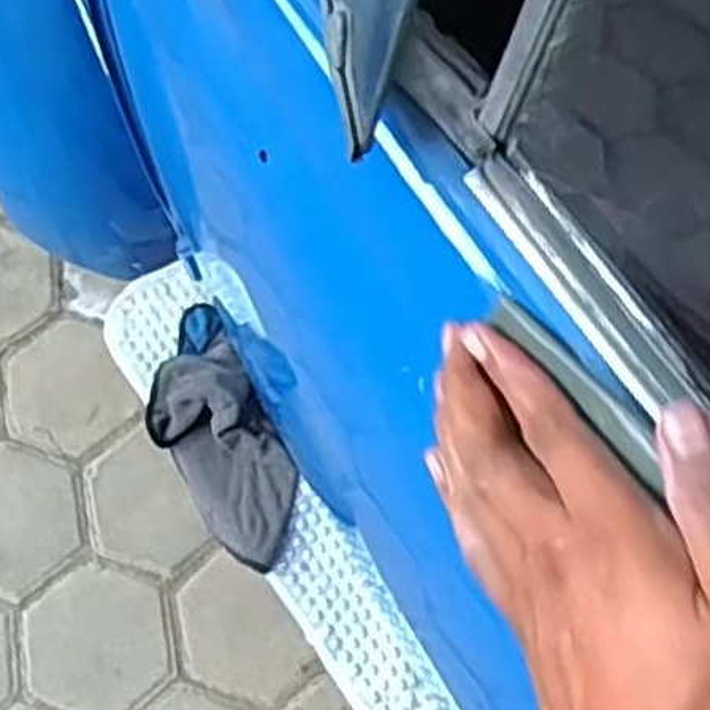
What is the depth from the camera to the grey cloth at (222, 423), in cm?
114.7
